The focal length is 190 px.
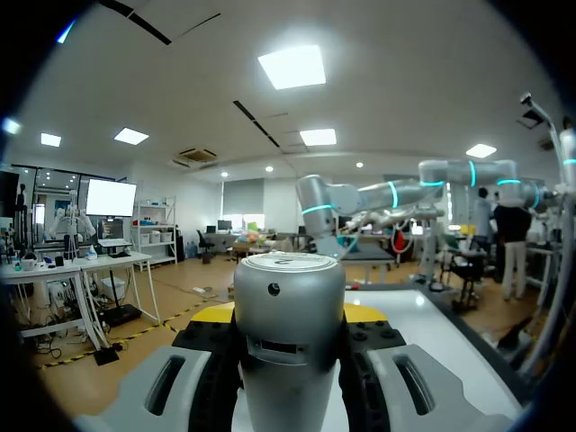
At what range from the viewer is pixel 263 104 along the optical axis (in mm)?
2193

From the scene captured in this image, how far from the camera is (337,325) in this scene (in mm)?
76

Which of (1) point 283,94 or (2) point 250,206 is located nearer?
(1) point 283,94

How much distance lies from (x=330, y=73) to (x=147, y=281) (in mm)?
4183

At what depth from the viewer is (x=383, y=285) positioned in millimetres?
798

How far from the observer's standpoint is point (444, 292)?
1507 millimetres

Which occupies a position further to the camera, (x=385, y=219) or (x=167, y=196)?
(x=167, y=196)

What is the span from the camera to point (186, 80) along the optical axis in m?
1.429

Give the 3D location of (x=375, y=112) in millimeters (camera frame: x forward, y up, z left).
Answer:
(2237, 1605, -1205)

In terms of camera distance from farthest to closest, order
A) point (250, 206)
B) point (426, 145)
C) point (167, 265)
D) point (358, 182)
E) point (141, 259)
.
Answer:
point (250, 206)
point (358, 182)
point (167, 265)
point (426, 145)
point (141, 259)

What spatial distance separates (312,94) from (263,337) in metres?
2.549

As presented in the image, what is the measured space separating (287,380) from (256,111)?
285.7 centimetres

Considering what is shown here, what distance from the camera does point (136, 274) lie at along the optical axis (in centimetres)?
283.3

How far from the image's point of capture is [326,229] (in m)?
0.581

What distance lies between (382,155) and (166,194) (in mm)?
5421

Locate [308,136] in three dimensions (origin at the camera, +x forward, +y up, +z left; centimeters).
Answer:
(318.4, 155.7, -28.3)

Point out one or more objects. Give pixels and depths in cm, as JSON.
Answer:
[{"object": "matt silvery metal probe", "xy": [289, 316], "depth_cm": 6.8}]

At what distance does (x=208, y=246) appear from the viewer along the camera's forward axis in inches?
203.32
